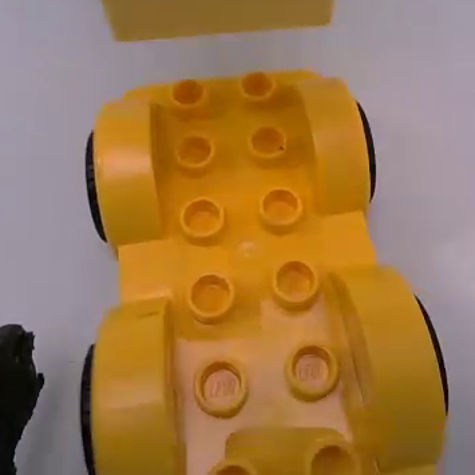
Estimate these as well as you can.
The side offset from the fingertips to the chassis at (248, 246) works out to 0.008m to the left.
The axial distance from the jaws to the chassis at (248, 246) is 0.016m.
To point right at the chassis at (248, 246), the image-frame shift for the gripper is up.
